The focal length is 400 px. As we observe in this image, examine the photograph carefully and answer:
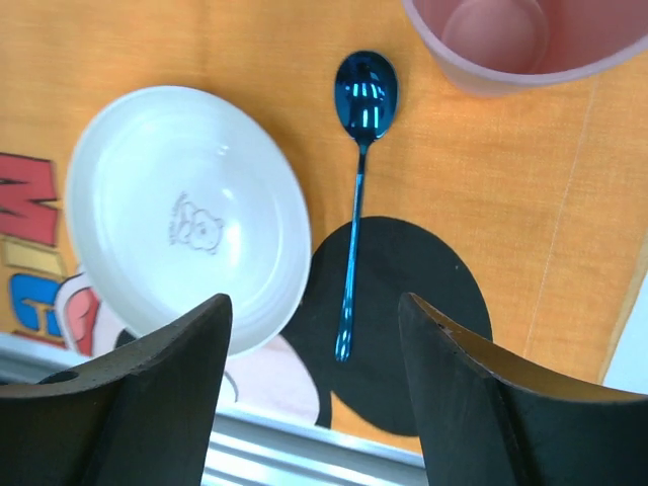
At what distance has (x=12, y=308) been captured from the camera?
384 mm

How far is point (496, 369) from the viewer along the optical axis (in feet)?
0.266

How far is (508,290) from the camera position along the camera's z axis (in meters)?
0.251

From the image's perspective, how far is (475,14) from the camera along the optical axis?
22.1 centimetres

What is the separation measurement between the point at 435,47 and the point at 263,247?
0.195 m

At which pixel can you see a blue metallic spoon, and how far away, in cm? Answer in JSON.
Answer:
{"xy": [354, 203], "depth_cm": 26.4}

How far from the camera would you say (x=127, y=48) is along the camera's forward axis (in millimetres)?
283

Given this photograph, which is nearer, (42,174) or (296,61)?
(296,61)

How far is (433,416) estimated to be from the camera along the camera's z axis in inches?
4.18

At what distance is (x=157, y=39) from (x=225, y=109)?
8.3cm

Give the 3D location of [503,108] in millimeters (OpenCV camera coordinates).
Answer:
(104, -80, 227)

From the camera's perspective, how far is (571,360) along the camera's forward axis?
251mm

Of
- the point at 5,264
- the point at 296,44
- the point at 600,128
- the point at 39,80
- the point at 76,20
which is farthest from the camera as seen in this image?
the point at 5,264

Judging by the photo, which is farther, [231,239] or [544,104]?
[231,239]

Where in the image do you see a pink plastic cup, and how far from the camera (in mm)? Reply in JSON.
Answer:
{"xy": [506, 41], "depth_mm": 219}

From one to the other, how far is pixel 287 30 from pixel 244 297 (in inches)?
7.35

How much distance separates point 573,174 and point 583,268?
0.057 m

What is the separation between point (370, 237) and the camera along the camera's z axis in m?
0.268

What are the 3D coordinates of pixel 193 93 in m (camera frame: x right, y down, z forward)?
(-0.083, -0.097, 0.252)
